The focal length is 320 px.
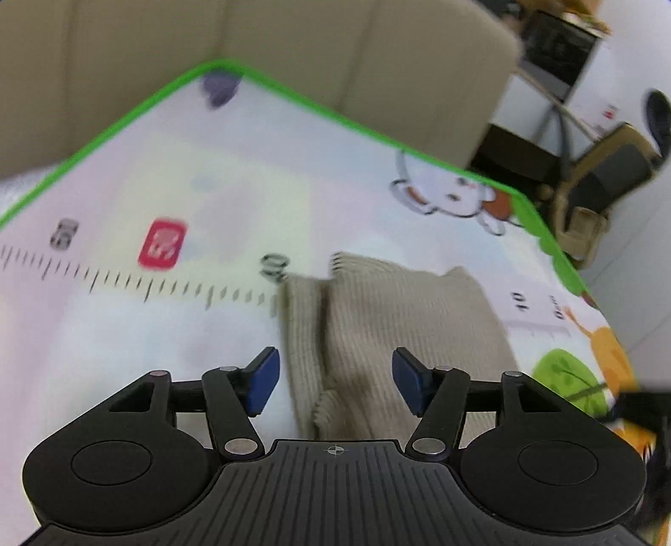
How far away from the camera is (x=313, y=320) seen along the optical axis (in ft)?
0.71

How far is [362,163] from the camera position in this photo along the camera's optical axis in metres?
0.39

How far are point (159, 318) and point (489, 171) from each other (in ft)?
3.44

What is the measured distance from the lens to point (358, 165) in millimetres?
390

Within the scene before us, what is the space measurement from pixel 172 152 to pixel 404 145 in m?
0.32

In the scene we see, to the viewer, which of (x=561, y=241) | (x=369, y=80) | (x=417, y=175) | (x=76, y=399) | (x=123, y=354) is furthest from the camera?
(x=561, y=241)

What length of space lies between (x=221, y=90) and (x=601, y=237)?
4.170 feet

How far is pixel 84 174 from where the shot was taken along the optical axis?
22.5cm

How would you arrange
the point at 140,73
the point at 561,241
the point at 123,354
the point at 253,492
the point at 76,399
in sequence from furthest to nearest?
the point at 561,241
the point at 140,73
the point at 123,354
the point at 76,399
the point at 253,492

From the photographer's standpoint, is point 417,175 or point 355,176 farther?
point 417,175

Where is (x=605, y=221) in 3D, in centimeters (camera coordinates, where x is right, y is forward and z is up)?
(100.9, 86.0, 19.7)

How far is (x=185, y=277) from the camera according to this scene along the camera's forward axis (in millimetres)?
224

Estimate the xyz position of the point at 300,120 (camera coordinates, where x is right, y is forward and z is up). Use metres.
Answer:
(-0.043, 0.359, 0.187)

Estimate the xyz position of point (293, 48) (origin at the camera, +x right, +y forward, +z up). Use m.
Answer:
(-0.049, 0.304, 0.262)

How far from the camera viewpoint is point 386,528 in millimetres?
40

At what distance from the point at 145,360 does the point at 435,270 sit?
28.7 centimetres

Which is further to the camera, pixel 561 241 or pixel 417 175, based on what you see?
pixel 561 241

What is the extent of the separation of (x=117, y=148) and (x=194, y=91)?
10.5cm

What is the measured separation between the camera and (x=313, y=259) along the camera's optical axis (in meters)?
0.28

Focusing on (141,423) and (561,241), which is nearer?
(141,423)

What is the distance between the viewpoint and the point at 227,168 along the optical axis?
0.31 meters

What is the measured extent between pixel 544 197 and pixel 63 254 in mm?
982

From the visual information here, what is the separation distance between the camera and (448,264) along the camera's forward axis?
0.35m
